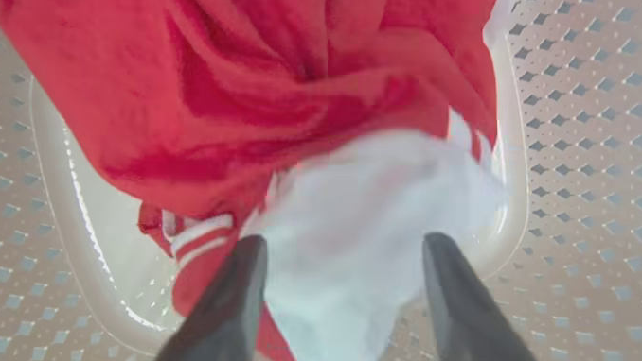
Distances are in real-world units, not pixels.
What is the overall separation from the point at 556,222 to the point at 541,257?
0.021 m

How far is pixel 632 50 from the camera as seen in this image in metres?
0.195

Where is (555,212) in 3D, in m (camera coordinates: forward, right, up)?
(0.252, 0.131, -0.017)

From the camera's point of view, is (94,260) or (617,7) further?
(94,260)

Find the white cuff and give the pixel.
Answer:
[358,225]

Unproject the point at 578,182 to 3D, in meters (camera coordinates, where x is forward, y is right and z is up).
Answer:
(0.236, 0.134, -0.001)

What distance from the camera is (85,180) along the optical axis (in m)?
0.250

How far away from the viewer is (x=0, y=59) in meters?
0.211

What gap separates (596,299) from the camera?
0.209 m

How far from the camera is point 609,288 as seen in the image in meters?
0.205

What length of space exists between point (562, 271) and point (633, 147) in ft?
0.238

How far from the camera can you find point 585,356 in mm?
190

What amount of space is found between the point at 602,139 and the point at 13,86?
0.274m

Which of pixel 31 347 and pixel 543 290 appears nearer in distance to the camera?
pixel 31 347

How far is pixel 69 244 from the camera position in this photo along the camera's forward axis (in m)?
0.238

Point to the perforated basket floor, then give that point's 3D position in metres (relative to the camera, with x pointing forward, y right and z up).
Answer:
(604,178), at (0.219, 0.139, 0.002)

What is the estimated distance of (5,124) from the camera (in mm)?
213

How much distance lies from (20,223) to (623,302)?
271 mm
